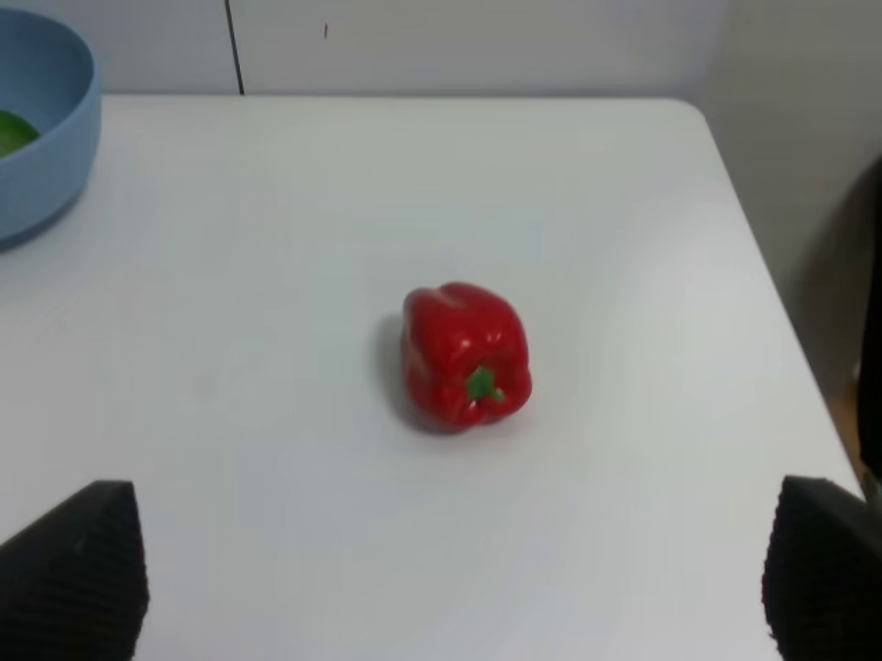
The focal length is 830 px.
If I'm looking through this camera, how far away is the lobed red pepper at (463, 340)?
(A) 825 mm
(B) 445 mm
B
